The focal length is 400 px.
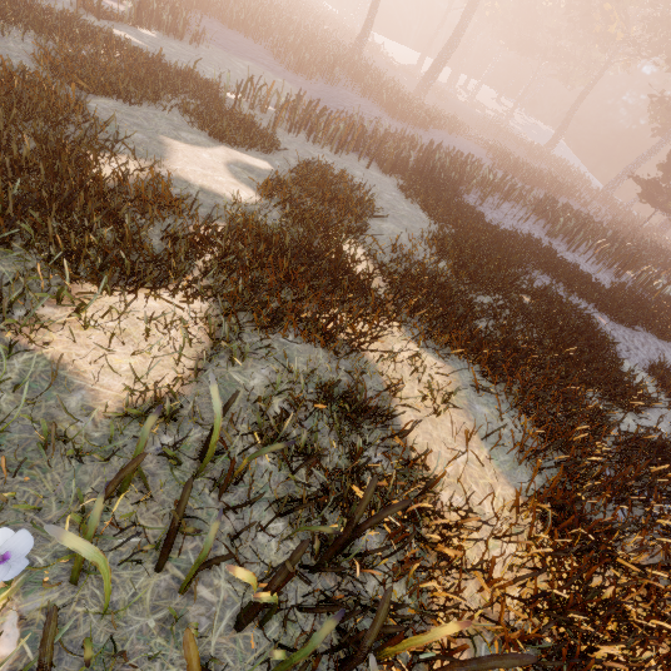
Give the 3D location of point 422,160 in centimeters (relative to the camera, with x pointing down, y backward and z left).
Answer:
(-812, -1849, -403)

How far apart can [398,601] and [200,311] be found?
3.47m

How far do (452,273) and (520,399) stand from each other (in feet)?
11.6

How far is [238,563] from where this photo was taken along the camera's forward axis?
118 inches

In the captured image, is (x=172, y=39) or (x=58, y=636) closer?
(x=58, y=636)

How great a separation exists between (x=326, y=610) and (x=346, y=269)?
544cm

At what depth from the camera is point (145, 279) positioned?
4.81m

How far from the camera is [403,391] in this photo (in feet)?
18.0

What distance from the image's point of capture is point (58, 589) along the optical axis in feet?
8.24

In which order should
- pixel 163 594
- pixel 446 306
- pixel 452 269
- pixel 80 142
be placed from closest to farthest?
pixel 163 594, pixel 80 142, pixel 446 306, pixel 452 269

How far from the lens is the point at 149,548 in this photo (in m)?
2.72

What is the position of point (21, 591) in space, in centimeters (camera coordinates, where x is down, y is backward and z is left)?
(155, -243, 190)

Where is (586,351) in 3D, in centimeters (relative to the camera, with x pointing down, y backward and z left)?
(33, -897, -555)

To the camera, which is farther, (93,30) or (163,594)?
(93,30)

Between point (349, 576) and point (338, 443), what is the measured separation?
1.29m

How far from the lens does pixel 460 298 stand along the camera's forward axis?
824 centimetres

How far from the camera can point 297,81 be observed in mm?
22141

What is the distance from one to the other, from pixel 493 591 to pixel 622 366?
8461mm

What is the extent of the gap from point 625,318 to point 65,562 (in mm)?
15145

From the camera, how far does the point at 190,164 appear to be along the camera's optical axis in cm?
791

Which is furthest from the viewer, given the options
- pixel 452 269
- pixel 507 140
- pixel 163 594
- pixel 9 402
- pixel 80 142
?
pixel 507 140

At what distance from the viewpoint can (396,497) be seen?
4063 mm

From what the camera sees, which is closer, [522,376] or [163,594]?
[163,594]
